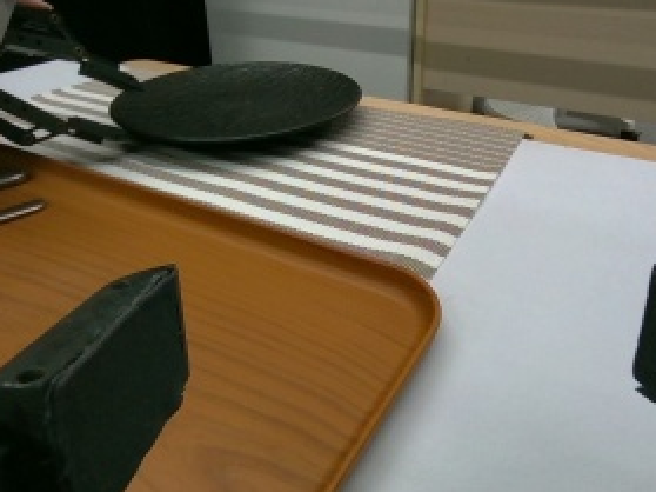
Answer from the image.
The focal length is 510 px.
Quick one: pixel (156,264) or pixel (92,328), which is farther out from the camera?
pixel (156,264)

Distance from pixel (135,57) to pixel (92,328)? No need to be exact.
approx. 156 centimeters

I'm trying to figure out if pixel (389,182) or pixel (556,366) is closer to the camera. Which?
pixel (556,366)

Tell me the distance from the viewpoint to pixel (339,5). No need to be exact.
approx. 150 centimeters

Please report the distance between the lens and pixel (445,408). No need to be exact.
approx. 19 centimeters

If you measured straight from pixel (156,264) to pixel (556,366) with a ruler, what would you get? No need to be exact.
approx. 20 centimeters

